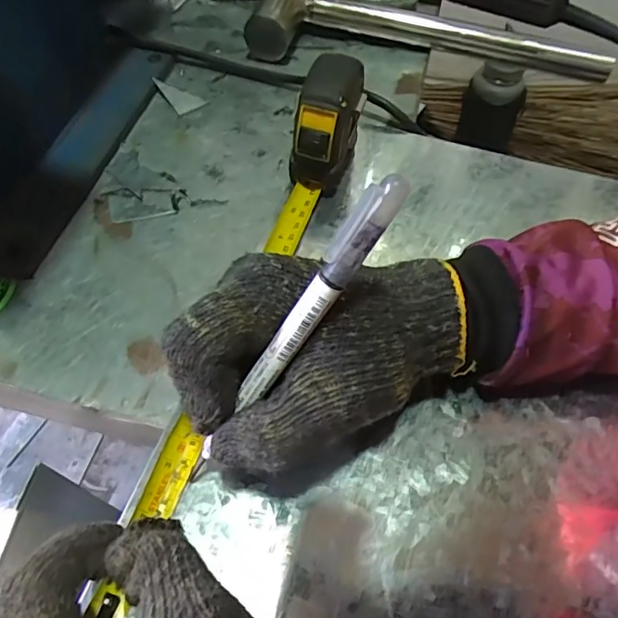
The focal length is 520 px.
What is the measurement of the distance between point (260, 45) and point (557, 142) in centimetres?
82.1

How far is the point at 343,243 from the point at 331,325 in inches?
1.49

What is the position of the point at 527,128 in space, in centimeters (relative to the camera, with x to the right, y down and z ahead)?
(42.5, -35.1, 101.9)

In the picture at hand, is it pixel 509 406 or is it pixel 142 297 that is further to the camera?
pixel 142 297

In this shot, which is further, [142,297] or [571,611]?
[142,297]

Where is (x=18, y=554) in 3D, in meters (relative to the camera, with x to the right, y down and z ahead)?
(-0.256, 0.216, 0.462)

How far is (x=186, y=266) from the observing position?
32.9 centimetres

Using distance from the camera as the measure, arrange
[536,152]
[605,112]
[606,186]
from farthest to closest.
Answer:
[536,152] > [605,112] > [606,186]

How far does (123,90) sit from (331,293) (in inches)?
12.36

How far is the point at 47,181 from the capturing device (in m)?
0.355

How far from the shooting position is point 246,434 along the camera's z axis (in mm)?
209

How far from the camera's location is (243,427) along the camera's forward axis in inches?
8.30

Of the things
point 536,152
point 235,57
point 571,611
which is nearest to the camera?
point 571,611

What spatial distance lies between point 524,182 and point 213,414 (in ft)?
0.906

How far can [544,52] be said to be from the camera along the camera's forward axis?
0.429 meters

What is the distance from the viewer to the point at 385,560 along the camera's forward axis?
9.30 inches

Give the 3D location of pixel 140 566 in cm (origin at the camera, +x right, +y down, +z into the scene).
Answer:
(-6.6, 10.0, 20.4)

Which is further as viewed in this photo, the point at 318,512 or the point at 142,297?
the point at 142,297

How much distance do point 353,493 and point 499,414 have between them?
0.090m

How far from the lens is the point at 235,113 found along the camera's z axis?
16.15 inches

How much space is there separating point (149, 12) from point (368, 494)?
0.449 meters

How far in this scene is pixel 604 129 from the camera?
39.53 inches

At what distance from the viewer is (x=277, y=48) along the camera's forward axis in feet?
1.420
